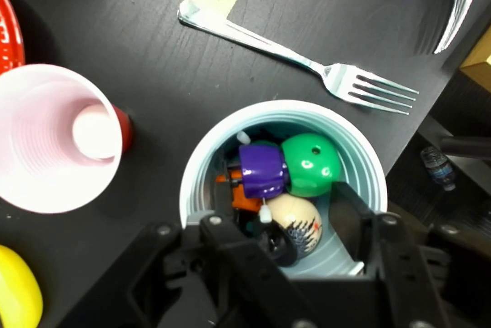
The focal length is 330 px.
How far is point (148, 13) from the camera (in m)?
0.26
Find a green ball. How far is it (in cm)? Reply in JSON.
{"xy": [312, 165], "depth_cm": 16.1}
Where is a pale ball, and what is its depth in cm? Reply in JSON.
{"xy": [95, 132], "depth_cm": 25.5}
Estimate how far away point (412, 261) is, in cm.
9.4
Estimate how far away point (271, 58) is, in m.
0.27
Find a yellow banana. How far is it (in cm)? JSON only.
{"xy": [10, 284], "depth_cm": 26.2}
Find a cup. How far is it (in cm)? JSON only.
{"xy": [285, 106], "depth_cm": 15.6}
